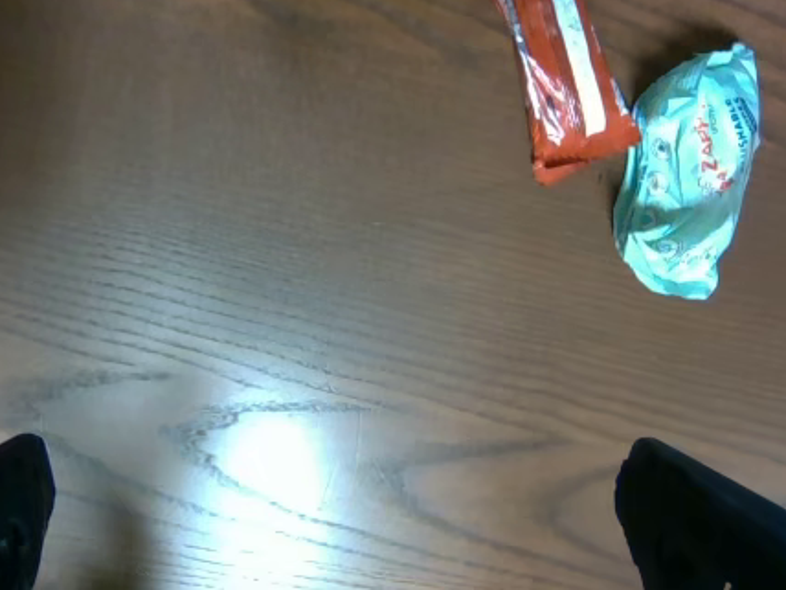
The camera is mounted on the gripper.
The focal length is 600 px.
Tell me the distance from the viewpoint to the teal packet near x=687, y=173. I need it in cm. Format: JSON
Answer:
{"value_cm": 27.5}
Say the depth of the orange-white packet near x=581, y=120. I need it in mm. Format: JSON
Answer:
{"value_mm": 273}
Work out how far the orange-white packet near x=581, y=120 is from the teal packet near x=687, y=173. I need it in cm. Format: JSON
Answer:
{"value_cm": 5.6}
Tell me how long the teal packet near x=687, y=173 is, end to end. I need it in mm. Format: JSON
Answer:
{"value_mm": 117}
